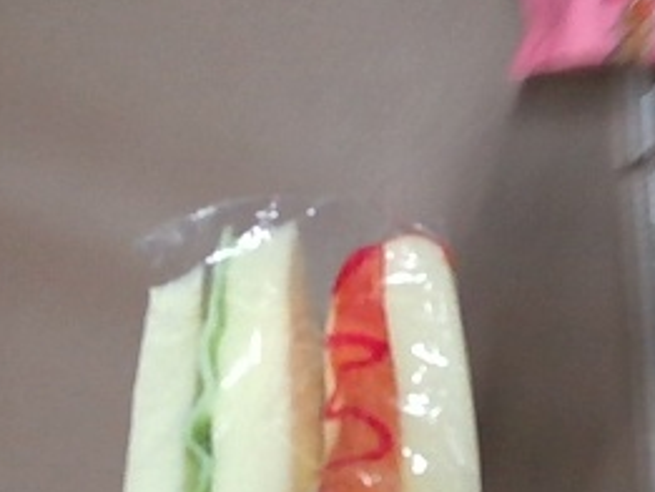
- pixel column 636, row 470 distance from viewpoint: 40 centimetres.
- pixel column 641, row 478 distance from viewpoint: 40 centimetres.
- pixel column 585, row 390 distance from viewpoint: 40 centimetres.
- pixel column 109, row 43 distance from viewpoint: 44 centimetres.
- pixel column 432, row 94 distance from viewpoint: 42 centimetres.
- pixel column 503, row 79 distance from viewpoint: 41 centimetres.
